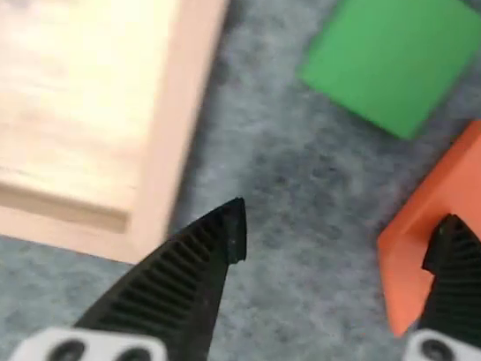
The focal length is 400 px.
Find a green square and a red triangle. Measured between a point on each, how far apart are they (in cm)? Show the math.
Green square: at (396, 42), depth ≈ 10.3 cm
Red triangle: at (457, 188), depth ≈ 11.8 cm
Difference in the image plane ≈ 4.5 cm
Depth difference = 11.8 - 10.3 = 1.5 cm
Total distance = sqrt(difference in the image plane^2 + depth difference^2) = sqrt(4.5^2 + 1.5^2) = 4.7 cm
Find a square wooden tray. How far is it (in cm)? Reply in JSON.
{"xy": [104, 25], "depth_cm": 10.5}
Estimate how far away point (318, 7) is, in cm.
10.6
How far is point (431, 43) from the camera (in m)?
0.103
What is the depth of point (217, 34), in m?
0.110
